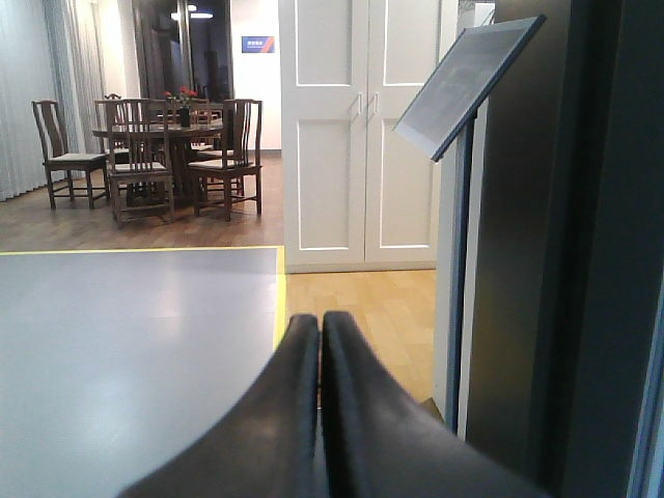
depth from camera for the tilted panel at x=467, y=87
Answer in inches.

27.0

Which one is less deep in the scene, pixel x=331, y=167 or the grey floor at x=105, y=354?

grey floor at x=105, y=354

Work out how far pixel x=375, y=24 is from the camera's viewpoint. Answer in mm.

2596

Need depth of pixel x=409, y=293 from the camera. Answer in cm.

260.6

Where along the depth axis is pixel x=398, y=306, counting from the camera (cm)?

246.0

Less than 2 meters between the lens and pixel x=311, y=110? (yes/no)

No.

